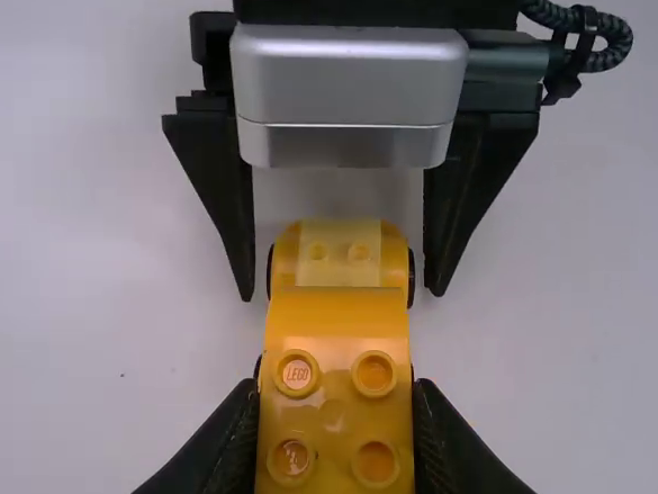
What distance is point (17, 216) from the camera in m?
0.225

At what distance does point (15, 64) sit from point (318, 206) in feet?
0.696

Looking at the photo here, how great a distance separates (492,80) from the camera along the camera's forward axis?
13.2 cm

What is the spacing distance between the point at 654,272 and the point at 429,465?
185 millimetres

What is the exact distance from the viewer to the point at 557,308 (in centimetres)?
19.7

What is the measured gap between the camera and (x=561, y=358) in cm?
18.9

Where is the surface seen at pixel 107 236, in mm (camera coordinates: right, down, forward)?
(-111, -5, 219)

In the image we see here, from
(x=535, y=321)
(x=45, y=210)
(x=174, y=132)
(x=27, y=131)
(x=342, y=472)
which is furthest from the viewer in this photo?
(x=27, y=131)

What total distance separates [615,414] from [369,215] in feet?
0.444

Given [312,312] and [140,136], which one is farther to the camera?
[140,136]

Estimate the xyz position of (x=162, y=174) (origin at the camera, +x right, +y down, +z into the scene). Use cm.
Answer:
(-8.8, -3.8, 23.1)

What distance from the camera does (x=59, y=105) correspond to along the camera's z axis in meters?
0.251

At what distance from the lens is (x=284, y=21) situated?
0.330ft

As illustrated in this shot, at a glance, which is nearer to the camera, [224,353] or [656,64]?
[224,353]

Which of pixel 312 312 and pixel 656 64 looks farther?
pixel 656 64

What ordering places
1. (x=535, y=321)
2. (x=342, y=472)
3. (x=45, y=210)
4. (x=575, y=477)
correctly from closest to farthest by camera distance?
1. (x=342, y=472)
2. (x=575, y=477)
3. (x=535, y=321)
4. (x=45, y=210)

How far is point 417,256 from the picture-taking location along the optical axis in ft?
0.683

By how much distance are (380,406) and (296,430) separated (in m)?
0.017

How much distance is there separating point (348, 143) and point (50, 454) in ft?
0.590

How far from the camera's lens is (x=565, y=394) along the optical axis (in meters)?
0.183

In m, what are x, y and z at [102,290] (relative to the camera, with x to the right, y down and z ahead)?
(-0.108, 0.021, 0.208)

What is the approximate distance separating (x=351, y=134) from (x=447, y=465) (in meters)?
0.077

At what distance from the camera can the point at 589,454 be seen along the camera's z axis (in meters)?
0.174
